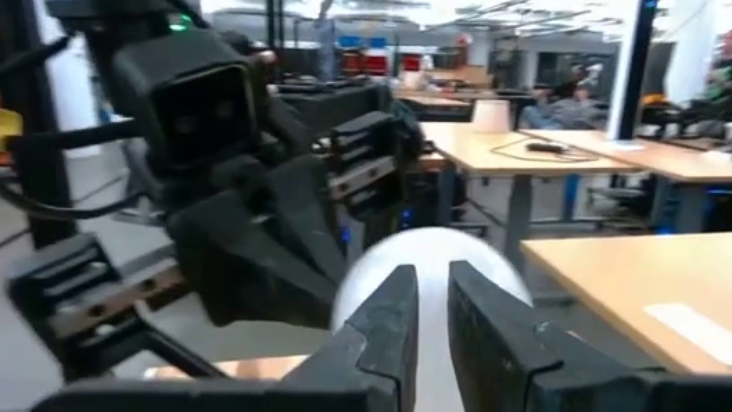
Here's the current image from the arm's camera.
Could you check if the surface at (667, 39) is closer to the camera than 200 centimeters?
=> nope
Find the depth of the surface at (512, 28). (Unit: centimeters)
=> 457.5 centimeters
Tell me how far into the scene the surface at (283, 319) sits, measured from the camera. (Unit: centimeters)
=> 17.1 centimeters
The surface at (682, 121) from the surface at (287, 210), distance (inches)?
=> 148.2 inches
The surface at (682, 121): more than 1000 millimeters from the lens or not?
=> yep
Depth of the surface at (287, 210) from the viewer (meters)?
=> 0.182 meters
